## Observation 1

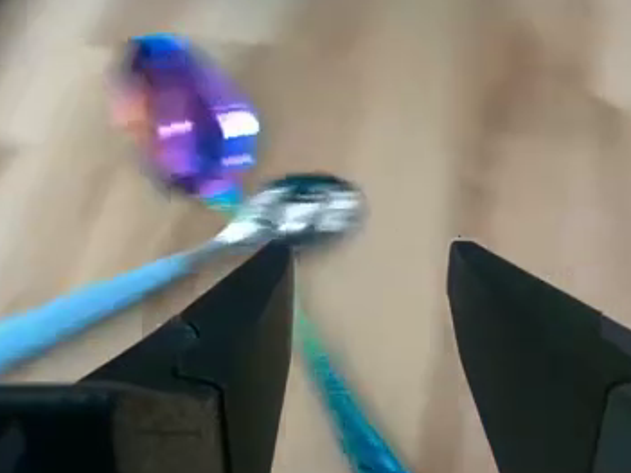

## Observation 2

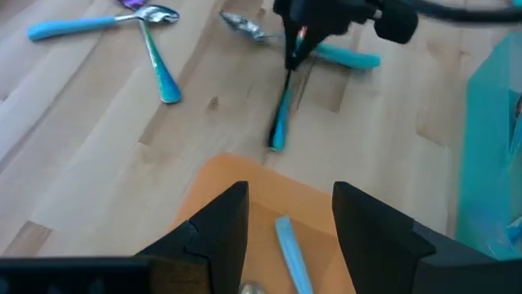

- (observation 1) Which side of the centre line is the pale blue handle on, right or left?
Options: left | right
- left
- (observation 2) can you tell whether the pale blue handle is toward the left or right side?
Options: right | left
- left
